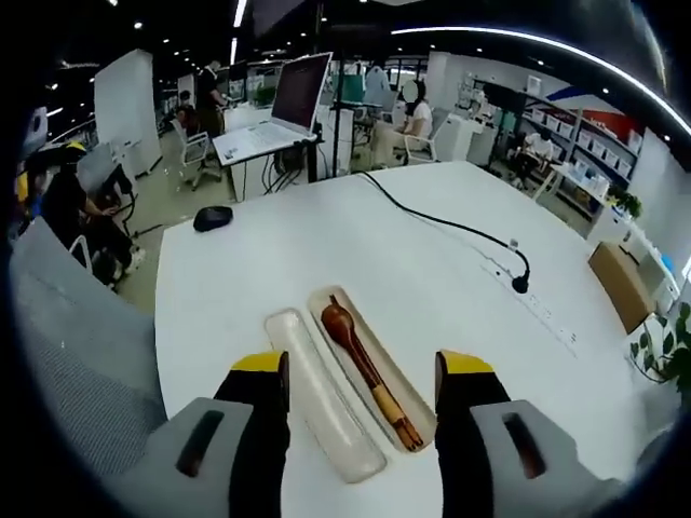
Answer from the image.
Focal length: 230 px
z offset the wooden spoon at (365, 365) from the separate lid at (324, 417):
42 millimeters
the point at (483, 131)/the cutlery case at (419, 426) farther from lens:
the point at (483, 131)
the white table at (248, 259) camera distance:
372 millimeters
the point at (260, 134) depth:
605 millimeters
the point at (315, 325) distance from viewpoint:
290 millimeters
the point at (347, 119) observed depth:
1900 millimeters
